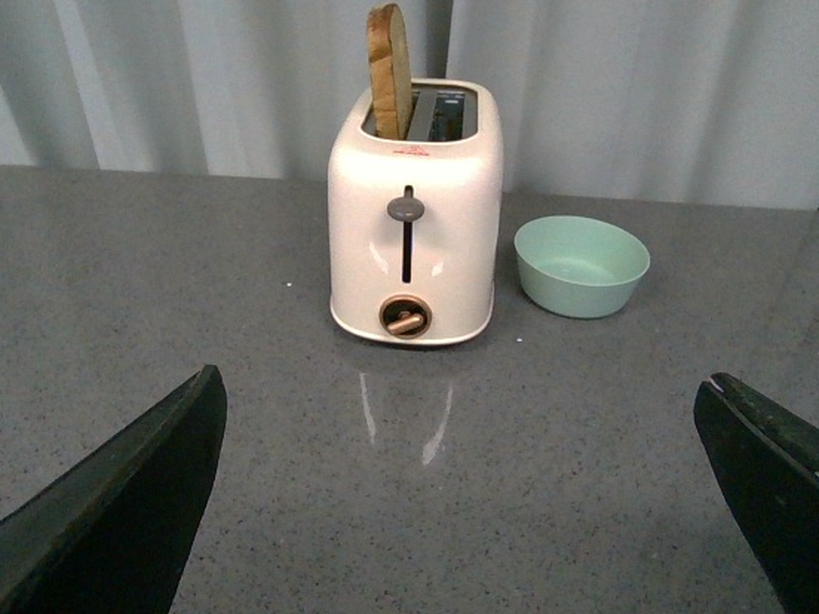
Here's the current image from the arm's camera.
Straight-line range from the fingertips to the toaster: 11.6 inches.
